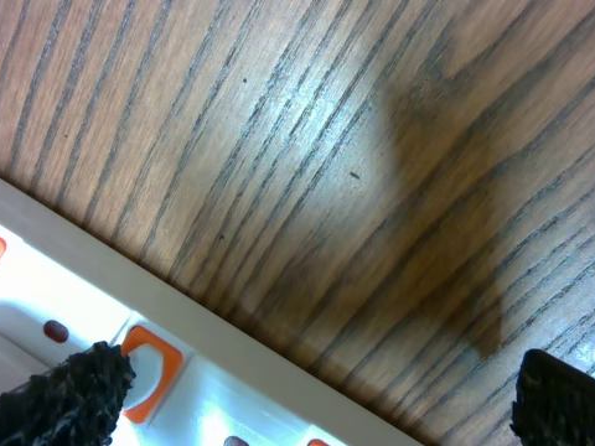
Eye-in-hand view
How far does the spot at 590,79 lie from the point of view of this shot? Answer in centimeters.
=> Around 8.4 cm.
What distance separates the spot at 503,181 from the camera? Answer in centimeters.
=> 9.3 cm.
Under 9 cm from the camera, the spot at 210,209?
=> no
Taking depth into account, what's the distance between the spot at 590,79 and the spot at 270,150? Answer in centimeters.
=> About 7.5 cm.
What's the z-distance of the spot at 578,347 from the camera? Answer in centimeters.
=> The camera is 9.9 cm from the spot at 578,347.
Compute the depth of the spot at 284,186 in camera coordinates. Answer in centimeters.
=> 10.6 cm.
